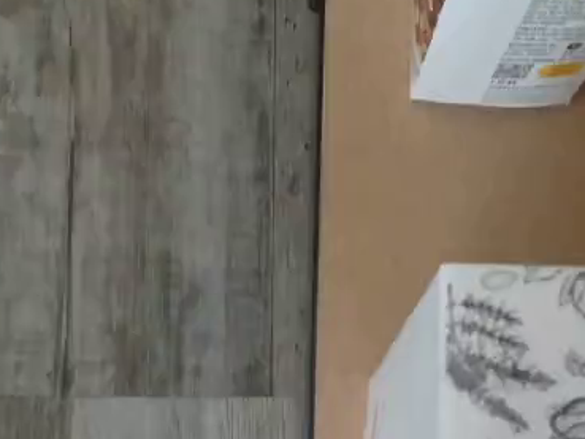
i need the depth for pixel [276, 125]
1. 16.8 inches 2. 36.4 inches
1
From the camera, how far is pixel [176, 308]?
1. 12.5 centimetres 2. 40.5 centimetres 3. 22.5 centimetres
2
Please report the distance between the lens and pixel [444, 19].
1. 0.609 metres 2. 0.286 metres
2
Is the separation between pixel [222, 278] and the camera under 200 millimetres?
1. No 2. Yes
1
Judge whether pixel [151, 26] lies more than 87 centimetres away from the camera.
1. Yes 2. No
2
